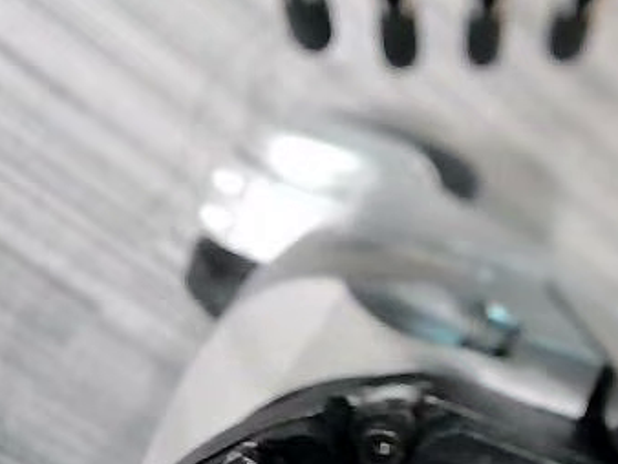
(1) quick check: the spot at (613, 402) or the spot at (169, 357) closer to cam?
Solution: The spot at (613, 402).
(2) Need to know the nearer one: the spot at (375, 349) or the spot at (119, 181).
Solution: The spot at (375, 349).
(3) camera to the spot at (381, 353) distance pls
Report lengths in centimetres. No need to be exact. Say it as you would aloud.
Solution: Ten centimetres.
(4) How far is the spot at (381, 353) away from the spot at (313, 293), in centimetres? No need to be exact. Say it as you would aloud.
Solution: Two centimetres.
